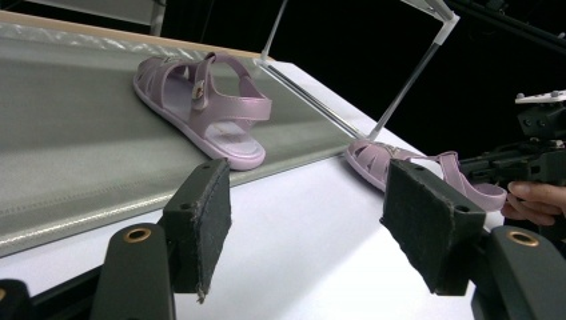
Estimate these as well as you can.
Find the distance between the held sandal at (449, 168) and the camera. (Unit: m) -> 0.289 m
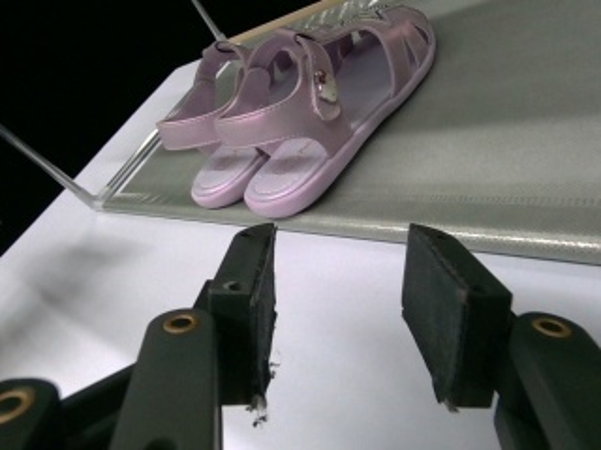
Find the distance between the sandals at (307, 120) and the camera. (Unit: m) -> 0.195 m
